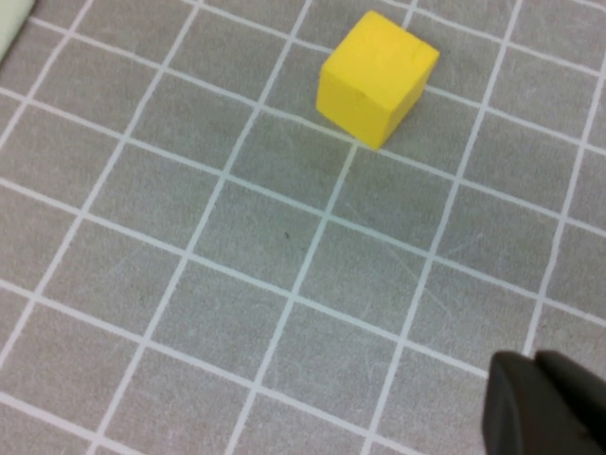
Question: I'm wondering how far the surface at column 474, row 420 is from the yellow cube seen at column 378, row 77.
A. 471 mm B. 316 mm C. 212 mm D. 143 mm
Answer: D

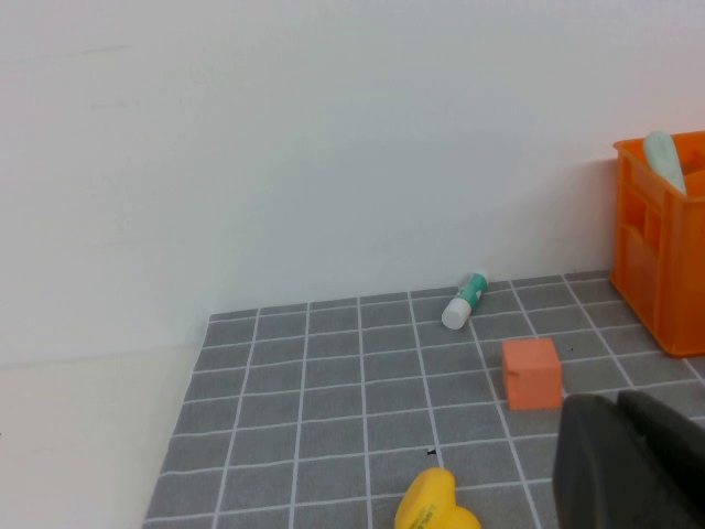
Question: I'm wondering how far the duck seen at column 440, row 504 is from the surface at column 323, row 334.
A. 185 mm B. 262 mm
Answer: B

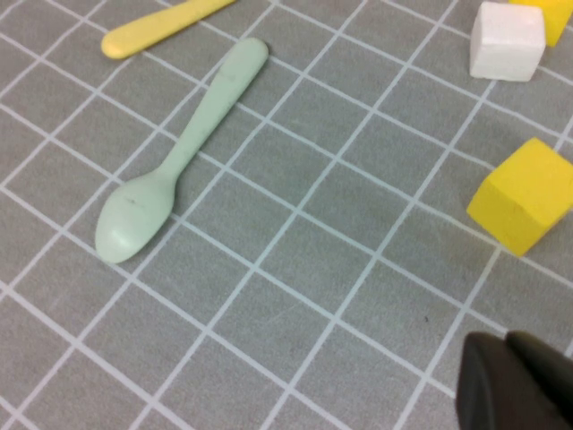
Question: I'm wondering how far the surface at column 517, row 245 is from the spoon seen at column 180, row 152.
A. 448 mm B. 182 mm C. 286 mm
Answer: B

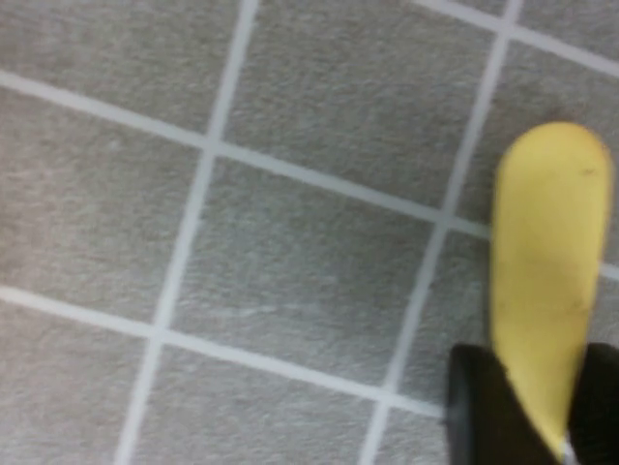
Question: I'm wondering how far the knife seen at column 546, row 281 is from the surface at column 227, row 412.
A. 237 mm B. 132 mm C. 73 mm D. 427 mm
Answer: C

